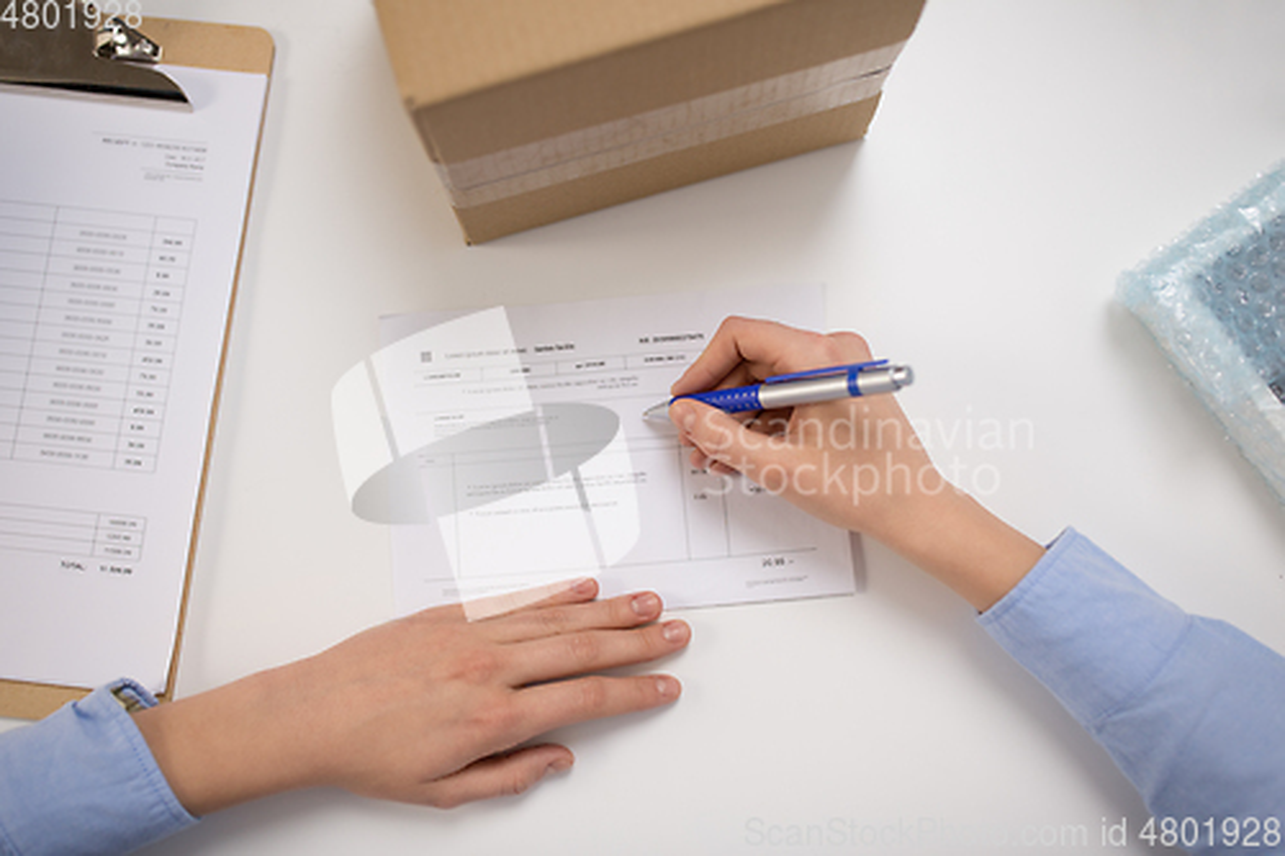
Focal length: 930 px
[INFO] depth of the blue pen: 15.8in.
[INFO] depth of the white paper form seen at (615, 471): 18.5in.
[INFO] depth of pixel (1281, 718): 15.7in.
